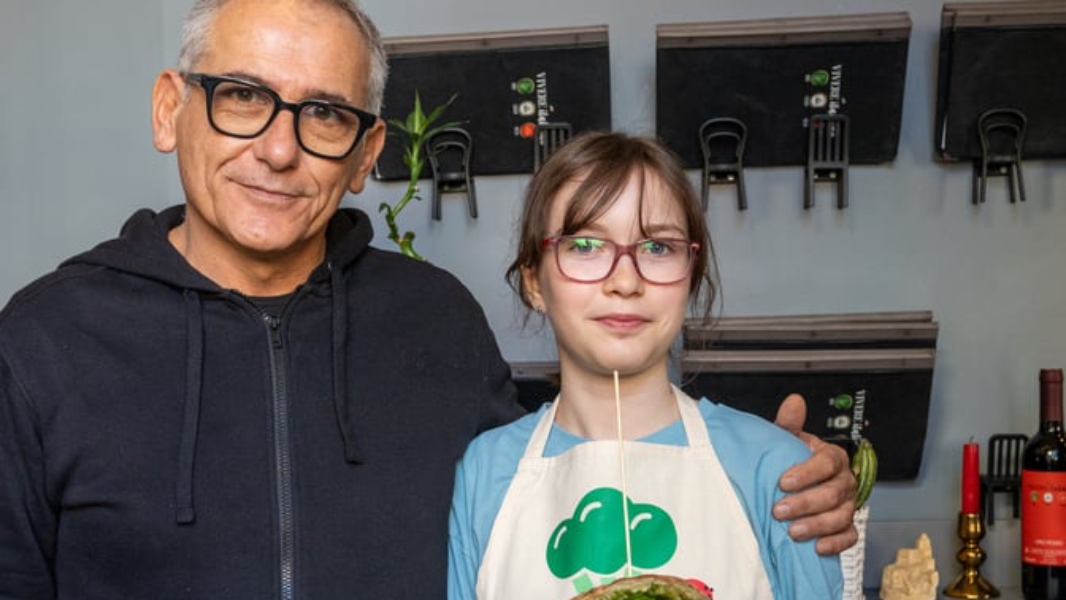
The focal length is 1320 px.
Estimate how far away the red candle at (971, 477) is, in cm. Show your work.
Opposite edges: (970, 441), (970, 513)
Real span ≈ 13.2 cm
Apparent span = 513 - 441 = 72 px
Depth = focal length · real span / apparent span = 1320 · 13.2 / 72 = 242.0 cm
